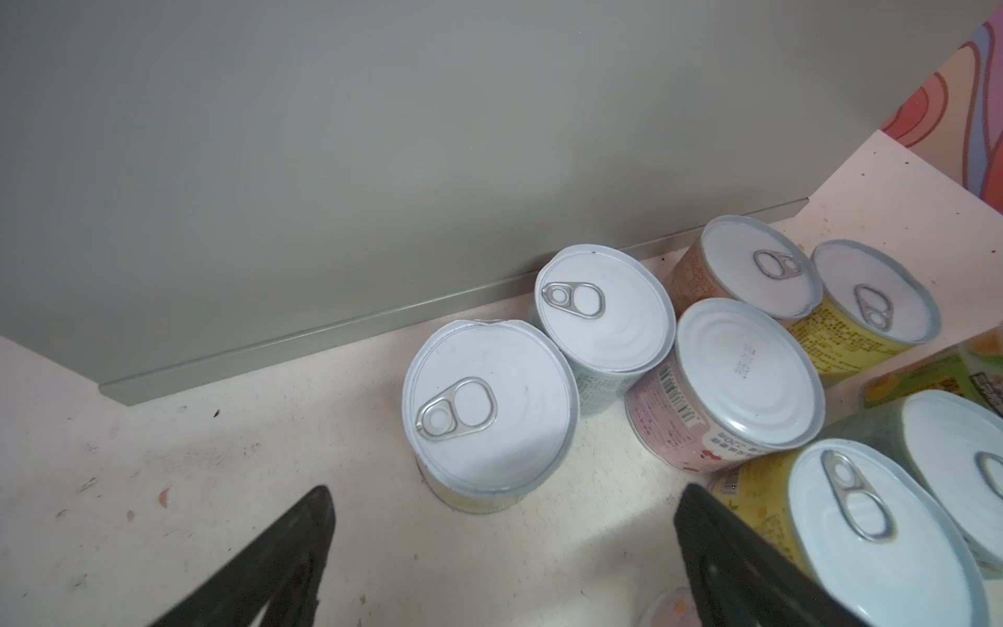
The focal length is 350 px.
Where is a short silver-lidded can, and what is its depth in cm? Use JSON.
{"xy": [604, 314], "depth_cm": 18.2}
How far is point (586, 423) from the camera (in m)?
0.21
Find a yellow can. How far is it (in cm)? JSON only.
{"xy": [875, 316], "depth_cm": 20.7}
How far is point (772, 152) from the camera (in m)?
0.24
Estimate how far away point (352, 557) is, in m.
0.16
